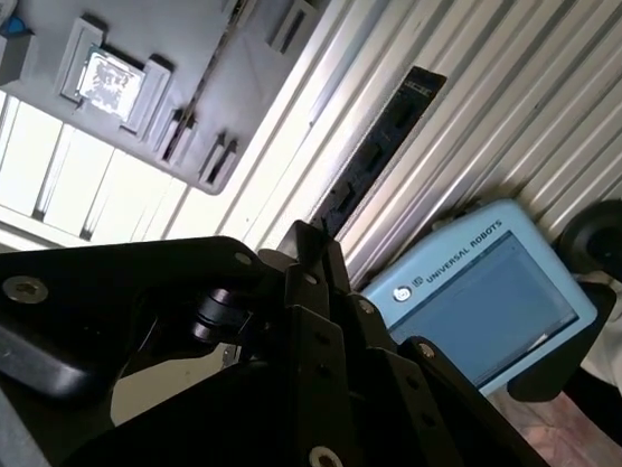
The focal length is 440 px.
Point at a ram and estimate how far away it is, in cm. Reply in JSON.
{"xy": [383, 136], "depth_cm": 13.5}
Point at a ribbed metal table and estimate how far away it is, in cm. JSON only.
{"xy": [519, 101], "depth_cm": 35.7}
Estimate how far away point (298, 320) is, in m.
0.092
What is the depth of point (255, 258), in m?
0.114
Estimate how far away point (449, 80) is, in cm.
34.2
